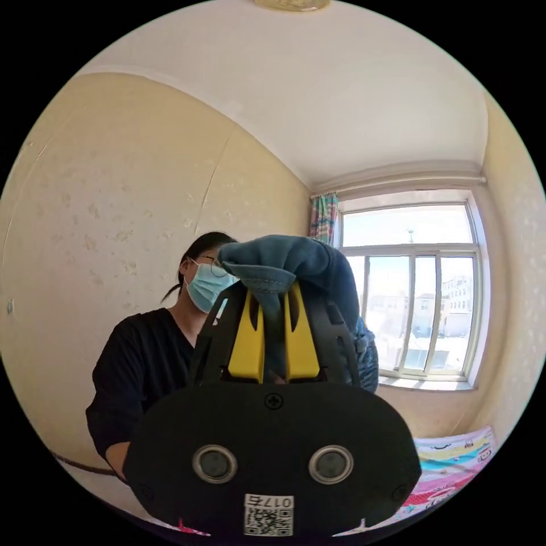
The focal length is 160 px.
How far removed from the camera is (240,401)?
0.144 ft

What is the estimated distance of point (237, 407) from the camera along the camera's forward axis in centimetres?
4.2

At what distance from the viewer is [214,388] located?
4.7 cm

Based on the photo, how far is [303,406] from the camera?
0.04 m

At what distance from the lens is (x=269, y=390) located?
0.05 m

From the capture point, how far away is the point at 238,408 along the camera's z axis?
0.04 meters
